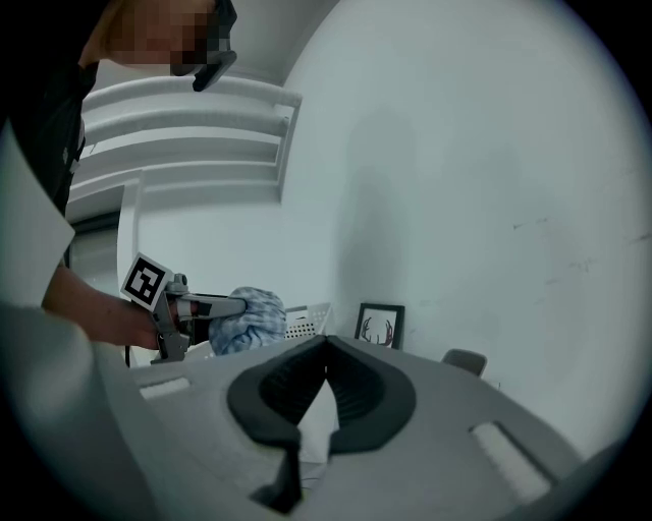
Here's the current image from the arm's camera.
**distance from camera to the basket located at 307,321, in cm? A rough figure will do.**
48 cm

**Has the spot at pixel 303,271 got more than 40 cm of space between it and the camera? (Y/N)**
Y

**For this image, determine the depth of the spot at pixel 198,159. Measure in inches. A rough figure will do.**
31 in

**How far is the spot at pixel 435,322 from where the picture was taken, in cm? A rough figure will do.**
31 cm

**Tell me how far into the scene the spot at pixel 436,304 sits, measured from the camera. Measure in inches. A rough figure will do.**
12 in

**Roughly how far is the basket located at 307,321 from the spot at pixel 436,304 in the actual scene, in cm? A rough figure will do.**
37 cm

